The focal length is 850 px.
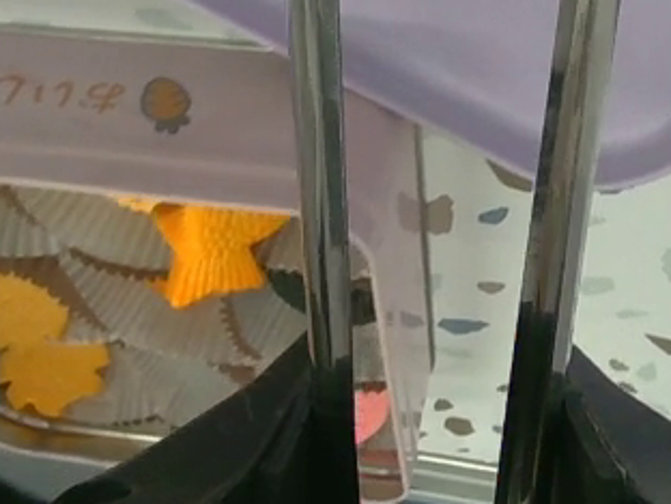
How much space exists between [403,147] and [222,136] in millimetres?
57

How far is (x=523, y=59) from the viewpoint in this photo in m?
0.216

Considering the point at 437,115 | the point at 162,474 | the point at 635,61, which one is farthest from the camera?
the point at 437,115

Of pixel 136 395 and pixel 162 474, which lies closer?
pixel 162 474

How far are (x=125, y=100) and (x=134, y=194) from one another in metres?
0.034

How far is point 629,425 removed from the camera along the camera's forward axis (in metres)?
0.090

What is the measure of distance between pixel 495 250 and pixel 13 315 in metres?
0.178

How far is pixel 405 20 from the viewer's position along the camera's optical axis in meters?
0.215

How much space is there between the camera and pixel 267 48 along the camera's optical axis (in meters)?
0.236

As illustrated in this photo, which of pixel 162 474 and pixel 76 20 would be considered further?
pixel 76 20

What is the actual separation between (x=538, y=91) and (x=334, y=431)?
0.479ft

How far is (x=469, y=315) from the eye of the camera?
323mm

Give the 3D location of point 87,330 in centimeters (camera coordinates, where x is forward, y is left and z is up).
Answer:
(32.9, 9.1, -2.9)

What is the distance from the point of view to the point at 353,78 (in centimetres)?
22.3

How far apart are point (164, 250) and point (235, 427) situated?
0.184m

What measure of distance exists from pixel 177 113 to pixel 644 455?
17.0cm

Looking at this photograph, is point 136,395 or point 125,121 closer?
point 125,121

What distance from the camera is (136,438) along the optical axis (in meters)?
0.382

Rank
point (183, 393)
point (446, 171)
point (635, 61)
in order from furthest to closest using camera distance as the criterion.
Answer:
point (183, 393) → point (446, 171) → point (635, 61)

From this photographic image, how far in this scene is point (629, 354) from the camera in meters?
0.320

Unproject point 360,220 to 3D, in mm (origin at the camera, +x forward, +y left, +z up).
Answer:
(211, -6, 8)

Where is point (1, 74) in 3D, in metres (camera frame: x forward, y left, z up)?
(0.242, 0.090, 0.049)

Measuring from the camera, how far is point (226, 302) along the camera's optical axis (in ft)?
0.917
